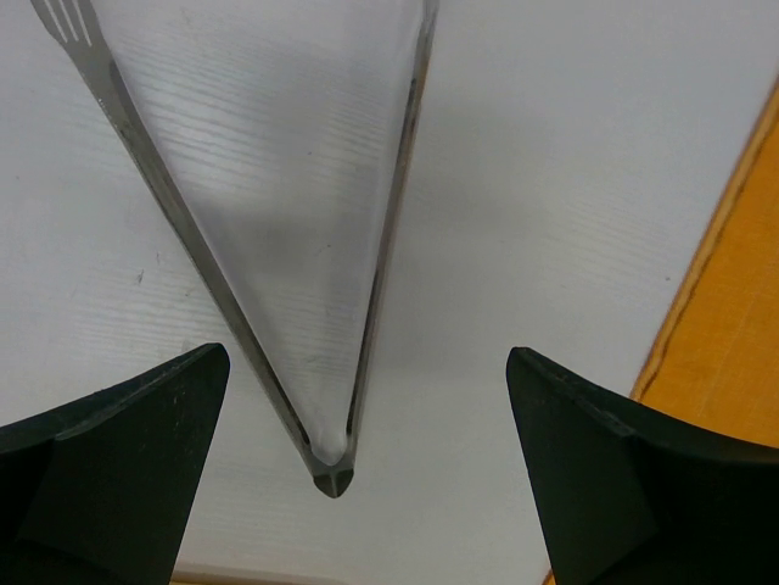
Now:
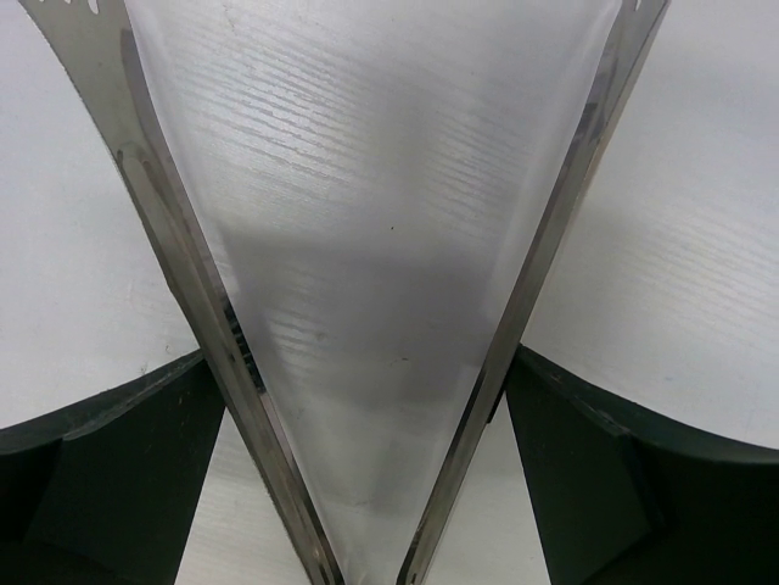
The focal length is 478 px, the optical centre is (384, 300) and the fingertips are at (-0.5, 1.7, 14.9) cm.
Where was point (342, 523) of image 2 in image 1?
[299, 386]
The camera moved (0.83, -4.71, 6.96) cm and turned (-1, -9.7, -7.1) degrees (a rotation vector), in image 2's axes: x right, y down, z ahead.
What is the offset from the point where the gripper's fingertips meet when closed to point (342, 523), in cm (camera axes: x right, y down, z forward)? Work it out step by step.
Same point in image 1: (299, 386)
Lens distortion: small
With the camera's turn undone = (299, 386) rotated by (1, 9.7, 7.1) degrees = (372, 370)
Shift in y = 370 − 523 = -153 px
Pixels from centre = 370 − 300 = 70 px
Depth = (focal length × move down − pixels from centre × move ahead) / shift = (478 × (-4.71) − 70 × 6.96) / (-153) = (-2251.38 − 487.2) / (-153) = -2738.58 / (-153) = 17.9 cm
Right of the camera = (x − centre x) × depth / focal length = (342 − 384) × 17.9 / 478 = -1.6 cm
Down from the camera = (y − centre y) × depth / focal length = (523 − 300) × 17.9 / 478 = 8.4 cm
Offset = (right, down, depth) − fingertips = (-1.6, 8.4, 17.9) − (-0.5, 1.7, 14.9) = (-1.1, 6.7, 3.0) cm
Between the fingers? no
